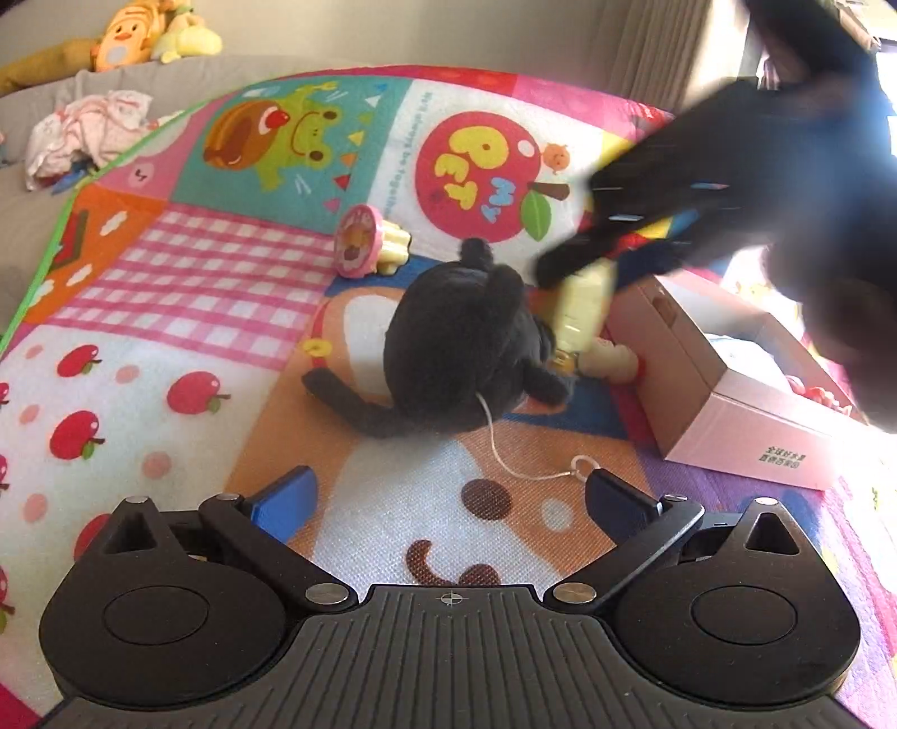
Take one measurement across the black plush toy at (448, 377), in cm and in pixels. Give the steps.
Real span ~ 9.0 cm
Opposite edges: (379, 438), (529, 307)
Span in the image = sqrt((529 - 379)**2 + (438 - 307)**2) = 199 px
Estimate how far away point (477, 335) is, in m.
0.171
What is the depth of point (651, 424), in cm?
24.6
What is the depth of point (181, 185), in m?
0.322
